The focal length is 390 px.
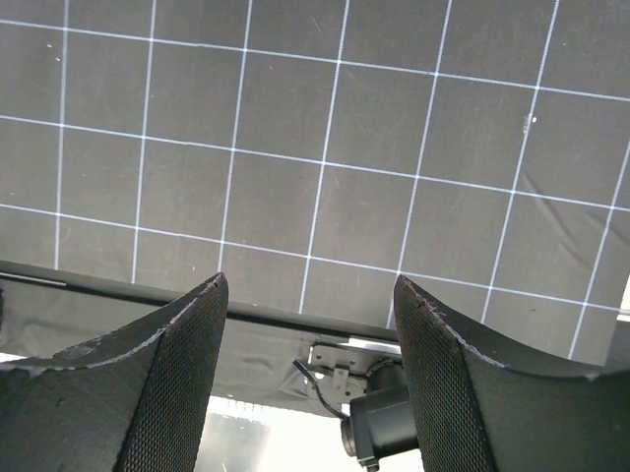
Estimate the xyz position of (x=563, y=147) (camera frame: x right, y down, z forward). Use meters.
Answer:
(0.261, -0.094, 0.403)

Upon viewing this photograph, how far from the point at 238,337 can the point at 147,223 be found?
0.178 metres

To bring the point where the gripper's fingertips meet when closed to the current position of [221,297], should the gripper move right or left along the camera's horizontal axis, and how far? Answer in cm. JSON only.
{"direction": "left", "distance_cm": 3.1}

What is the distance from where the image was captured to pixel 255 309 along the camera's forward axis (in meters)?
0.467

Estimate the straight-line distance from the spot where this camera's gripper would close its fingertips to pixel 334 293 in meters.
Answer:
0.308

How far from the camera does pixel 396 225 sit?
434mm

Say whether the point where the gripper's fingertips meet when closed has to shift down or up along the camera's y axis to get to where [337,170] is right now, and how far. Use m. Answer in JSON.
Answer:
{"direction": "up", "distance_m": 0.091}

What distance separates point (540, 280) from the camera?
1.396ft

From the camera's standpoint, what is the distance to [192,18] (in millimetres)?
423

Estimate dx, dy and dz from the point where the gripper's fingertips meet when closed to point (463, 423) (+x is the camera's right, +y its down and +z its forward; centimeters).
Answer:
(3.3, 2.0, -7.1)

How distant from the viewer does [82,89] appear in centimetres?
44.9

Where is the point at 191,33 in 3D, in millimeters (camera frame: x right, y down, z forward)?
(-139, -225, 426)

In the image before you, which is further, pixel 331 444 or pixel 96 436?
pixel 331 444

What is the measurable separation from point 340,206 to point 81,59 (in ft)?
1.138

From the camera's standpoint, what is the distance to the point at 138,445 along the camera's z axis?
0.075m

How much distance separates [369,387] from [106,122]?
1.410ft

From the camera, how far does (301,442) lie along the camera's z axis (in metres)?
0.481

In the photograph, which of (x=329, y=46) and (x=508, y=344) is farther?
(x=329, y=46)

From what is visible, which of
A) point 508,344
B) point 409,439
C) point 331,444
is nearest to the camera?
point 508,344

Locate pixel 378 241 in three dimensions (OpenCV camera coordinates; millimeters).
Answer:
(70, 7, 438)

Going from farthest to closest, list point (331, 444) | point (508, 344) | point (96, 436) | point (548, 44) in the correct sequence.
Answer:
1. point (331, 444)
2. point (548, 44)
3. point (508, 344)
4. point (96, 436)

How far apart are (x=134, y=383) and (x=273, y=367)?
0.420 m

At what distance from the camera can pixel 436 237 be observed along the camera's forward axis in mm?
431

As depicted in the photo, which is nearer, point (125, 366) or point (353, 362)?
point (125, 366)

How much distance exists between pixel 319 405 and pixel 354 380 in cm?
5.7

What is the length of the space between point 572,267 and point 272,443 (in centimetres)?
41.3

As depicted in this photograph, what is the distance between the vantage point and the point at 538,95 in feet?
1.306
